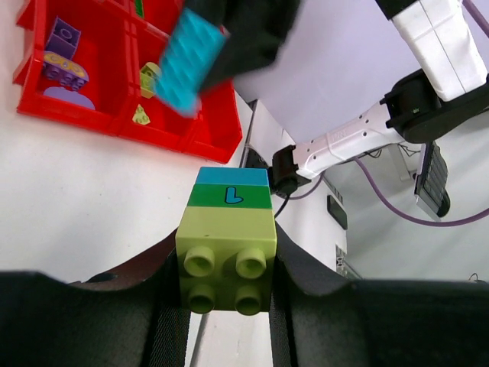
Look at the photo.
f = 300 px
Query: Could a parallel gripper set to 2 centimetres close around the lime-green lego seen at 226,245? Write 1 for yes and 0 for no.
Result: 0
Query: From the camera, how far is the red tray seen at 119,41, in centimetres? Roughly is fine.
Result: 44
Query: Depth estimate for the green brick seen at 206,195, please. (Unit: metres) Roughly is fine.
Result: 0.11
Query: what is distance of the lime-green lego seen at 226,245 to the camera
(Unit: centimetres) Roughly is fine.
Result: 9
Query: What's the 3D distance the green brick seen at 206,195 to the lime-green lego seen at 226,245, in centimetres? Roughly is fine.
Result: 3
